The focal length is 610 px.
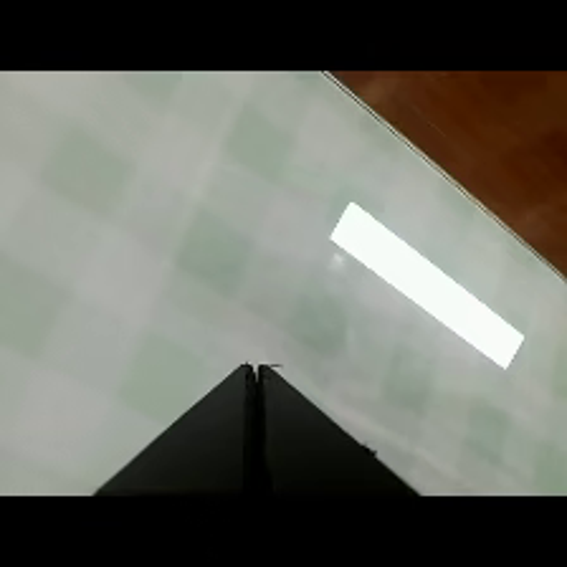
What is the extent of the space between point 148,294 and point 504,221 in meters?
0.29

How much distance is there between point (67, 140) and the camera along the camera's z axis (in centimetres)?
30.3

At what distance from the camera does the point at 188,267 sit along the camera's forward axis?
1.072 ft

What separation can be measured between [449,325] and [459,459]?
0.09 metres

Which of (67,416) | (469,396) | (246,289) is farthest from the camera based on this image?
(469,396)

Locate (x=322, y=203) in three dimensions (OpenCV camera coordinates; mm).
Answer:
(37, -56, 382)

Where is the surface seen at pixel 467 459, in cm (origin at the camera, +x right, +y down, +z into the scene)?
(13.8, 11.3, 41.2)

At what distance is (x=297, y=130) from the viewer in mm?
381

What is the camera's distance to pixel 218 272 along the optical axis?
33.6cm

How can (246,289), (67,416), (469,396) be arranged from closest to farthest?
(67,416)
(246,289)
(469,396)

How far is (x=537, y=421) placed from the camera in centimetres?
45.7

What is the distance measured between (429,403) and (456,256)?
0.362 feet

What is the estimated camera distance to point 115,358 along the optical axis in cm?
29.8

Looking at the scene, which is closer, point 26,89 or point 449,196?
point 26,89

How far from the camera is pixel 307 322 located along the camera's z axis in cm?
36.1

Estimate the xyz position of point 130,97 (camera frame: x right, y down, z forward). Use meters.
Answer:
(-0.071, -0.105, 0.325)

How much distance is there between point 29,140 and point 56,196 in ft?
0.10

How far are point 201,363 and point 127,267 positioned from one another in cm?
6.3

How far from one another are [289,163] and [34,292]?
0.565 ft

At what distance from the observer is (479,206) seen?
18.00 inches

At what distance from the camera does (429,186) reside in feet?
1.43

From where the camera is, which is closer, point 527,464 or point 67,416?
point 67,416

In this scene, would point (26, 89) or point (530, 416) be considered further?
point (530, 416)
